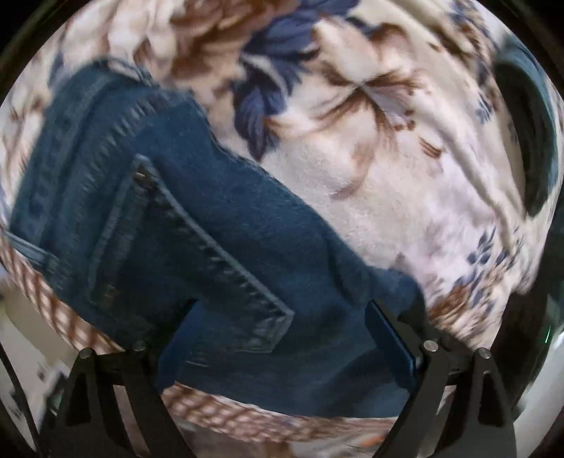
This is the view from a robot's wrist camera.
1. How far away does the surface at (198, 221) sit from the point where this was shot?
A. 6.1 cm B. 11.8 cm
B. 11.8 cm
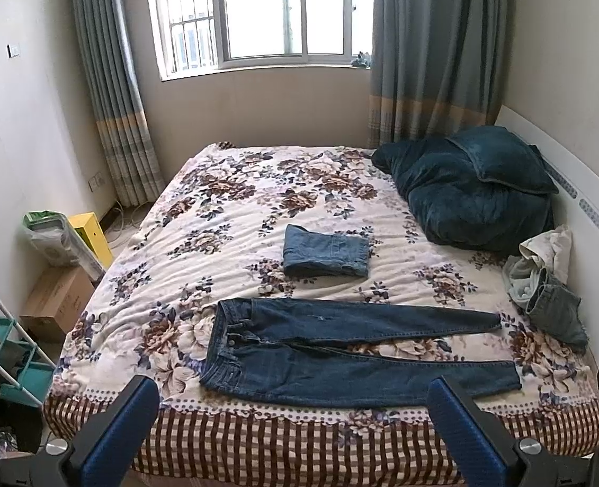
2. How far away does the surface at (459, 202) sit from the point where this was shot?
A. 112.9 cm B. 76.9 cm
A. 112.9 cm
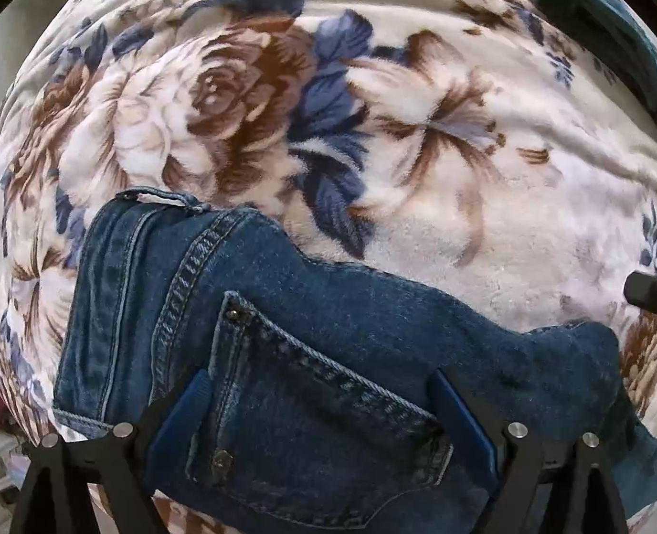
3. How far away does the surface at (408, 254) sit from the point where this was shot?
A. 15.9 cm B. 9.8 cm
A. 15.9 cm
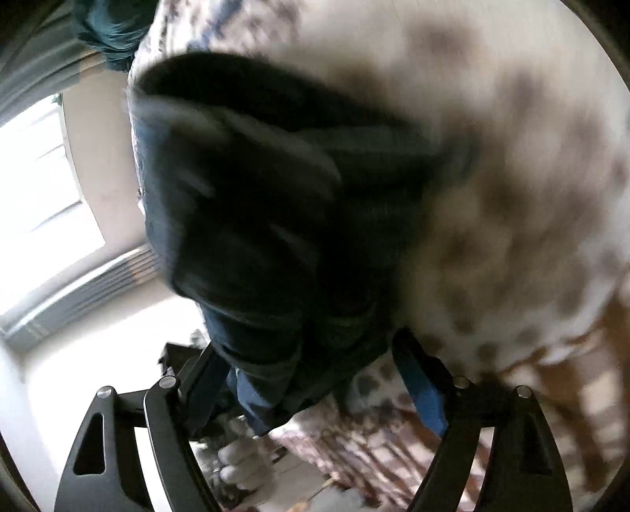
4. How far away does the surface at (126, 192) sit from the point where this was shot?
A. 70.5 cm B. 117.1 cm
B. 117.1 cm
